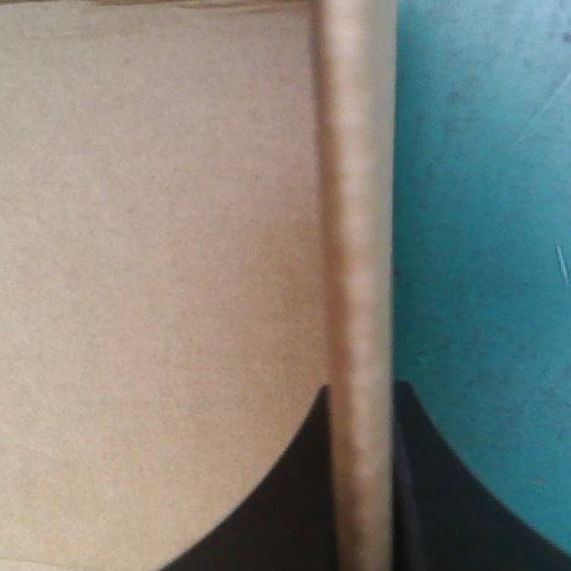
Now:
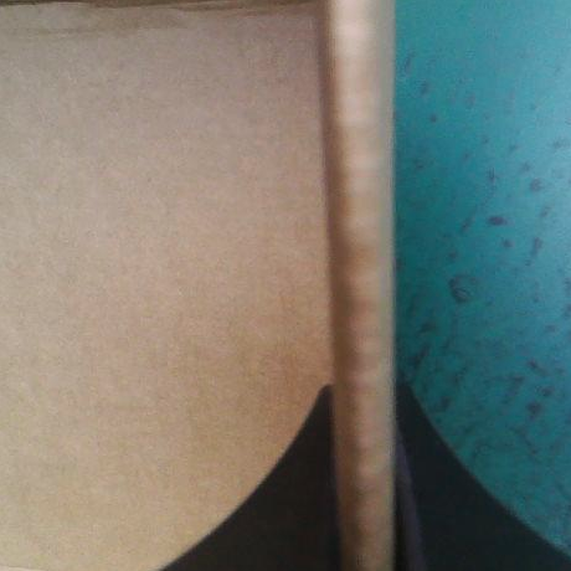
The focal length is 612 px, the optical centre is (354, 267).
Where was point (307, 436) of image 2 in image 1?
on the gripper
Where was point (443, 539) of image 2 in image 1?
on the gripper
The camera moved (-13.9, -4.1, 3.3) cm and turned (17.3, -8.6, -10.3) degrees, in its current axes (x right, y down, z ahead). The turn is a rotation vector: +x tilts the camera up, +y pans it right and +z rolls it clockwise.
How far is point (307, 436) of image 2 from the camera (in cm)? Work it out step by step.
Match in image 1: it moves with the camera, so can't triangulate
Estimated depth ~ 9.7 cm
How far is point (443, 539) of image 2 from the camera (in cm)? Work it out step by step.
Match in image 1: it moves with the camera, so can't triangulate
Estimated depth ~ 7.0 cm
